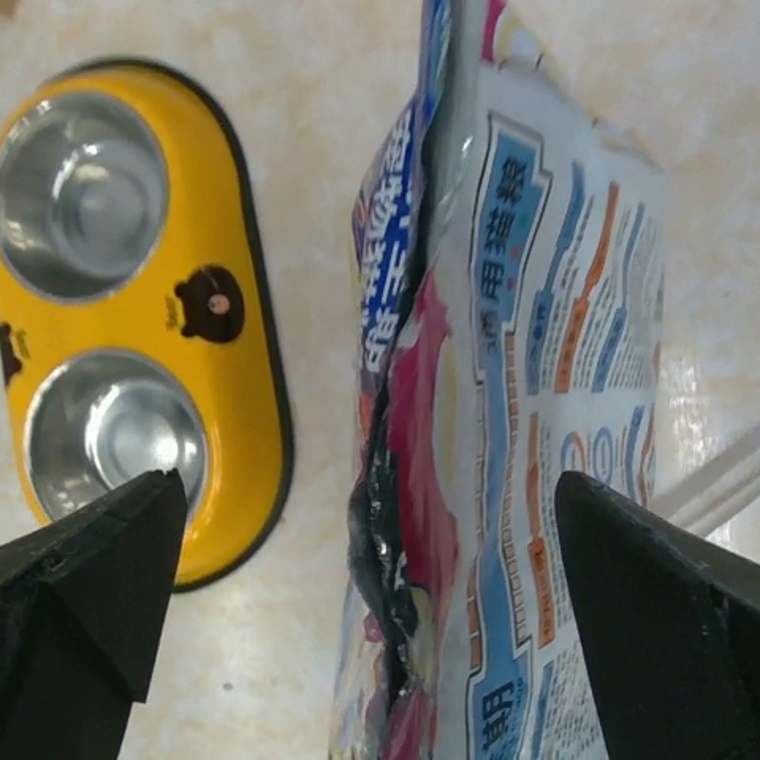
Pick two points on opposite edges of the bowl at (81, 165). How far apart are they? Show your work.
Real size ≈ 13.7 cm
Edges: (70, 299), (86, 90)
Apparent size = √((86 − 70)² + (299 − 90)²) = 210 px
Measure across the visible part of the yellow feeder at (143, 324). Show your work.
Real size ≈ 18.7 cm
Edges: (0, 346), (270, 306)
Apparent size = √((270 − 0)² + (346 − 306)²) = 273 px
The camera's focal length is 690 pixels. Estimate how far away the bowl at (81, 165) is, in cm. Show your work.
Distance from the camera = focal length × real size ÷ apparent size = 690 × 13.7 ÷ 210 = 45.0 cm
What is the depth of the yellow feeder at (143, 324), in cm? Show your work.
Distance from the camera = focal length × real size ÷ apparent size = 690 × 18.7 ÷ 273 = 47.3 cm
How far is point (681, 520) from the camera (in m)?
0.408
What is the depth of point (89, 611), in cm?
9.9
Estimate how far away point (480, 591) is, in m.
0.174
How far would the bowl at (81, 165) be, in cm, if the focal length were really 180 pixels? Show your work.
Distance from the camera = focal length × real size ÷ apparent size = 180 × 13.7 ÷ 210 = 11.7 cm
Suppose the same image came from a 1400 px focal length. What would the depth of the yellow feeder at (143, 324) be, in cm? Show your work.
Distance from the camera = focal length × real size ÷ apparent size = 1400 × 18.7 ÷ 273 = 95.9 cm
